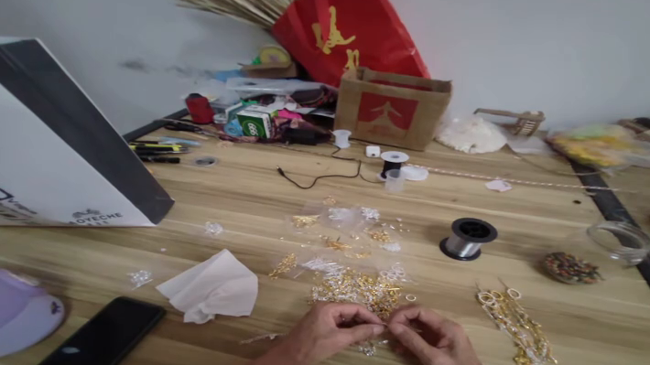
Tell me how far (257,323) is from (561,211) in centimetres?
63.5

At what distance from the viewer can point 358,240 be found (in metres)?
0.463

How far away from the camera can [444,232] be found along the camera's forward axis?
48.7 centimetres

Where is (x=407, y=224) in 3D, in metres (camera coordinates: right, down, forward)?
(0.151, 0.100, 0.504)

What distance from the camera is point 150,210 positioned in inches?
20.12

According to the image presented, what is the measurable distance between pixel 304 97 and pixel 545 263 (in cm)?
79.5

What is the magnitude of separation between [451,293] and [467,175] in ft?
1.358

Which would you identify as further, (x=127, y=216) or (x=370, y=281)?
(x=127, y=216)

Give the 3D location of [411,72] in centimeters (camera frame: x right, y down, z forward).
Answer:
(23.0, -36.9, 84.3)

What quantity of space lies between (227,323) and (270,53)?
95.4 cm

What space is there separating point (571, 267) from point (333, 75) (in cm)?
81.8

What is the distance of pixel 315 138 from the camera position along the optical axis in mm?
811

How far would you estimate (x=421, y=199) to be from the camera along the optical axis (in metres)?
0.586

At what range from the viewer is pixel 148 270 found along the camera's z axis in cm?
41.4

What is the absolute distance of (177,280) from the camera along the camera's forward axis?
0.391 m

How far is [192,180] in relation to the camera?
0.654m

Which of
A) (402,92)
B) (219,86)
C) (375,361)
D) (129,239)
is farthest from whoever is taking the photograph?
(219,86)

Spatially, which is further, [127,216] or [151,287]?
[127,216]

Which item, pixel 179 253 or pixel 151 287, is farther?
pixel 179 253

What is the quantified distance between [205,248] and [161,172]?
337 millimetres

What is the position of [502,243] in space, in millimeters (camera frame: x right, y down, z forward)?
(314, 138, 468)

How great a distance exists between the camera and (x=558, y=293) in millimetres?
360

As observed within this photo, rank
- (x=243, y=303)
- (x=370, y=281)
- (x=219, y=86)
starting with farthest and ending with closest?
1. (x=219, y=86)
2. (x=370, y=281)
3. (x=243, y=303)
